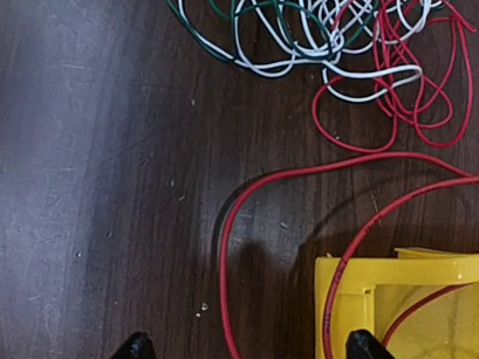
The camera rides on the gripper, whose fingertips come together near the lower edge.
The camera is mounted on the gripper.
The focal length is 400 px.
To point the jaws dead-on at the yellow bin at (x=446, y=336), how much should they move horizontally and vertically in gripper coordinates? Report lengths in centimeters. right 11.8cm, then down 9.7cm
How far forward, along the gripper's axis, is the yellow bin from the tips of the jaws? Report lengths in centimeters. 7.0cm
